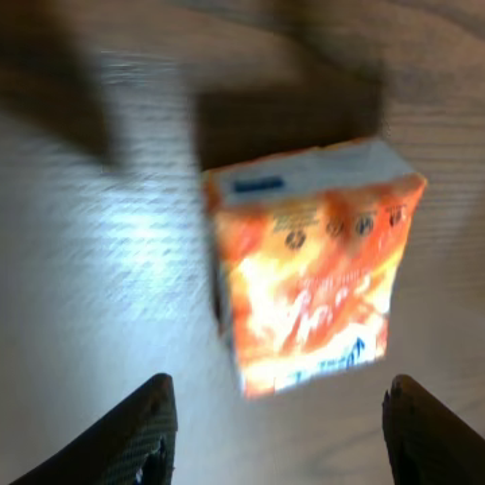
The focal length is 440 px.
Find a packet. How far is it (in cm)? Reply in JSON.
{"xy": [310, 209], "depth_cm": 9.8}
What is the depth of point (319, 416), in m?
0.225
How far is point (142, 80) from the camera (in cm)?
9.7
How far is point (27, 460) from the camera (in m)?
0.164
